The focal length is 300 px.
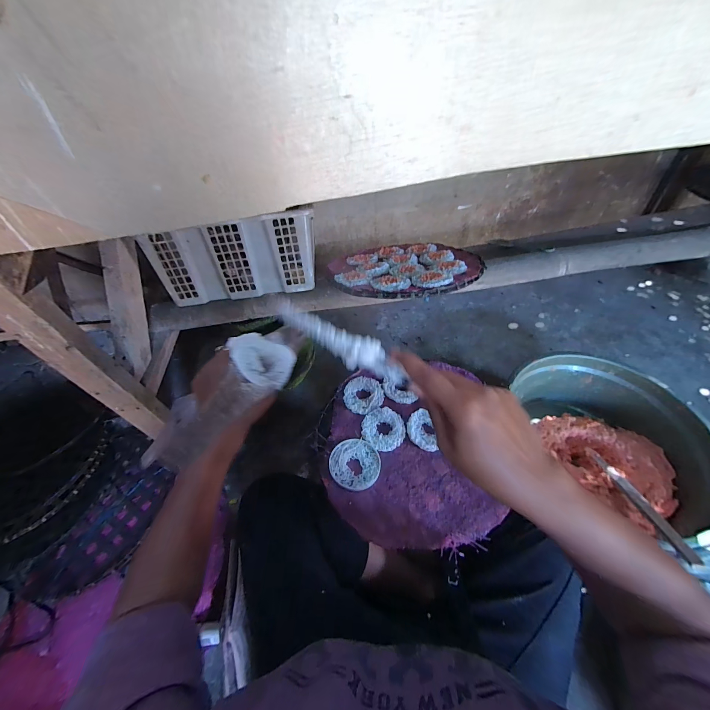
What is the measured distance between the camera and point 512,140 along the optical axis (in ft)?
1.07

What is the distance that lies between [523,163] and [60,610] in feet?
3.70

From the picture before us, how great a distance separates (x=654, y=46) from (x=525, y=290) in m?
1.05

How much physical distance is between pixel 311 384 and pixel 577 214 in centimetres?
119.8

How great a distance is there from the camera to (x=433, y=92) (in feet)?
0.93

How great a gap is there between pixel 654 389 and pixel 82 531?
139.4 centimetres

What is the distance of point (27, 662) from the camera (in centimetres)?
58.4

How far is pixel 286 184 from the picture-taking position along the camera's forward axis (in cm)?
32.4

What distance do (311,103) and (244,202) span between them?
117mm

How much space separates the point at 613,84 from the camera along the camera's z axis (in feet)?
0.99

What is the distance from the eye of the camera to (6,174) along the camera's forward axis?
28.5cm

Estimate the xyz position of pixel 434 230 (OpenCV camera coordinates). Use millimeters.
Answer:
(298, -469, 1137)

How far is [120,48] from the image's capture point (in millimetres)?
237

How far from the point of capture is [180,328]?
0.69 m

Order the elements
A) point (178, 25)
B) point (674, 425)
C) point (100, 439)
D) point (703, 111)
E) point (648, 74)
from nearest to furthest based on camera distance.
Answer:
point (178, 25) < point (648, 74) < point (703, 111) < point (674, 425) < point (100, 439)

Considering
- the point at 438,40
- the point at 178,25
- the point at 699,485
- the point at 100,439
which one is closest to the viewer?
the point at 178,25

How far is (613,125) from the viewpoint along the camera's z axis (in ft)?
1.07

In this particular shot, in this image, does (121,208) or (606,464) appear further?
(606,464)

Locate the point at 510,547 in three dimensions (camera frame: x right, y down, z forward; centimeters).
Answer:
(23.8, 29.6, 46.3)

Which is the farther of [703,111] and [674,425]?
[674,425]

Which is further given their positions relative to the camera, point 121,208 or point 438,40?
point 121,208

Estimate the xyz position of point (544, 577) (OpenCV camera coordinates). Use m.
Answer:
(0.277, 0.325, 0.440)

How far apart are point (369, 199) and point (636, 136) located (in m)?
0.80
